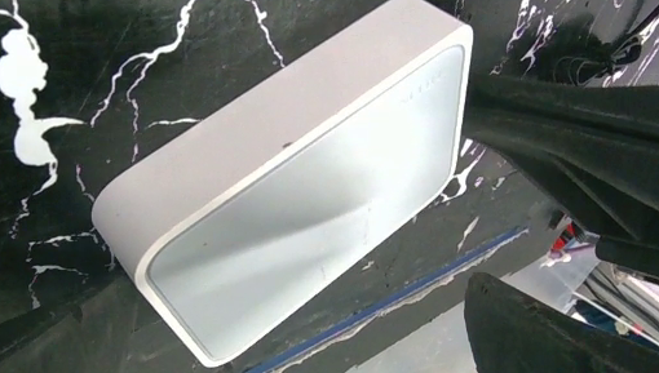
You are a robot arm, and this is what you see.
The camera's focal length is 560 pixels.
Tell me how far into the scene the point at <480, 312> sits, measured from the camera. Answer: 137 mm
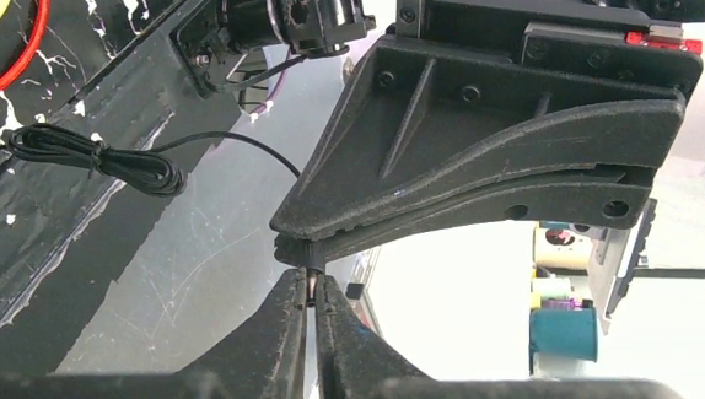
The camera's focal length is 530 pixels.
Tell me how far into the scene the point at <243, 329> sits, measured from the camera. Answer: 96 mm
